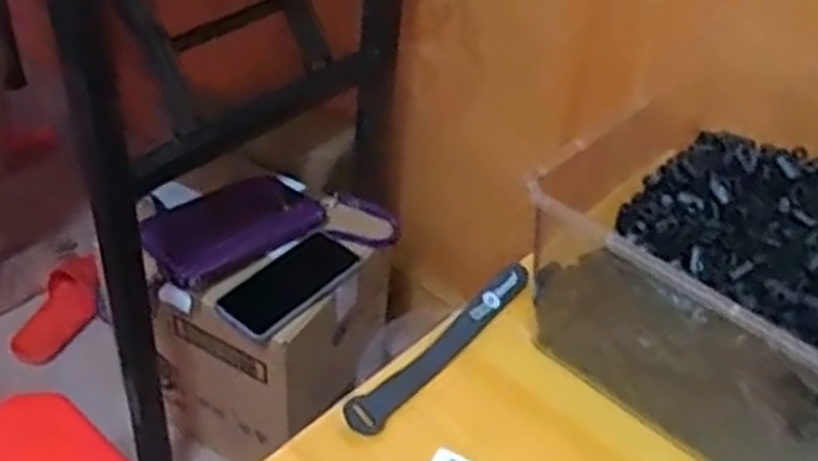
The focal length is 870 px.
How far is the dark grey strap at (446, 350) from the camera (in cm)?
62.0
